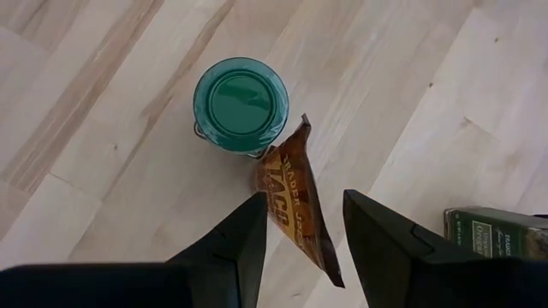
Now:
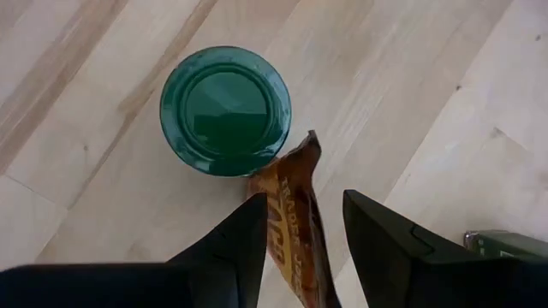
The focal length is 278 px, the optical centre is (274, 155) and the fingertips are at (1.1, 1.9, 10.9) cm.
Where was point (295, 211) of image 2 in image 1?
[295, 178]
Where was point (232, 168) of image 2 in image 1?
[246, 146]
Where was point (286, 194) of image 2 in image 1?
[287, 167]
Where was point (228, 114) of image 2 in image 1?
[243, 107]
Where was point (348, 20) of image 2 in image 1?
[333, 31]
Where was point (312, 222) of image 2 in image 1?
[308, 186]
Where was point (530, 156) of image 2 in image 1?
[497, 141]
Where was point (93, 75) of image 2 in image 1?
[120, 87]
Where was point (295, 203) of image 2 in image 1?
[294, 172]
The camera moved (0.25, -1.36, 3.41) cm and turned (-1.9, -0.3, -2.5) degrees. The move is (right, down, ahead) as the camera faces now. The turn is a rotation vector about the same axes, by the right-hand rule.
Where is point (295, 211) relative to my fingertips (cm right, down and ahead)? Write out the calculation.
In image 1: (295, 178)
Lens distortion: small
Without the rotation = (295, 178) rotated by (1.9, 0.3, 2.5) degrees = (296, 170)
Disparity in y = 170 - 211 = -41 px
Pixels from centre = 170 - 155 = 15 px
Depth = (focal length * move down - pixels from centre * move ahead) / disparity = (278 * (-1.36) - 15 * 3.41) / (-41) = (-378.08 - 51.15) / (-41) = -429.23 / (-41) = 10.5 cm
Right of the camera = (x - centre x) * depth / focal length = (295 - 274) * 10.5 / 278 = 0.8 cm
Down from the camera = (y - centre y) * depth / focal length = (211 - 155) * 10.5 / 278 = 2.1 cm
From the fingertips = (right, down, depth) - fingertips = (0.8, 2.1, 10.5) - (1.1, 1.9, 10.9) = (-0.3, 0.2, -0.4) cm
Would closing now pinch that exact spot? yes
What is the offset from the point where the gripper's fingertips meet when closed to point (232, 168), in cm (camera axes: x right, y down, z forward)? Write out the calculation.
In image 1: (246, 146)
Lens distortion: small
Without the rotation = (246, 146) rotated by (1.9, 0.3, 2.5) degrees = (248, 136)
Disparity in y = 136 - 168 = -32 px
Pixels from centre = 136 - 155 = -19 px
Depth = (focal length * move down - pixels from centre * move ahead) / disparity = (278 * (-1.36) - (-19) * 3.41) / (-32) = (-378.08 - (-64.79)) / (-32) = -313.29 / (-32) = 9.8 cm
Right of the camera = (x - centre x) * depth / focal length = (232 - 274) * 9.8 / 278 = -1.5 cm
Down from the camera = (y - centre y) * depth / focal length = (168 - 155) * 9.8 / 278 = 0.5 cm
From the fingertips = (right, down, depth) - fingertips = (-1.5, 0.5, 9.8) - (1.1, 1.9, 10.9) = (-2.6, -1.4, -1.1) cm
Would closing now pinch that exact spot? maybe
